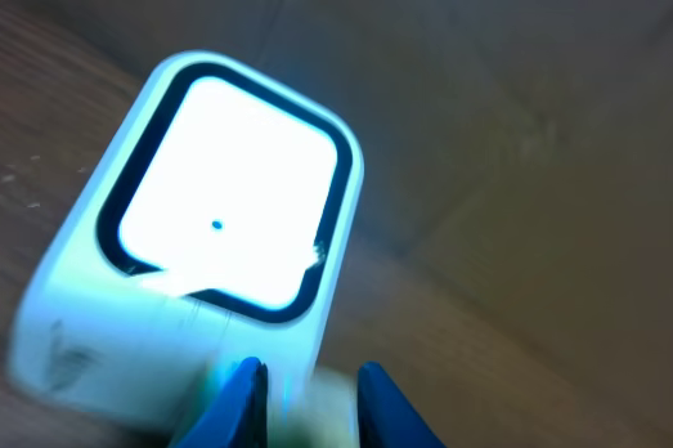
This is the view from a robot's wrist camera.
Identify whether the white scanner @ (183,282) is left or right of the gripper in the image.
I'd say left.
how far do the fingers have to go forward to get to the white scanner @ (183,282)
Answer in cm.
Approx. 3.7 cm.
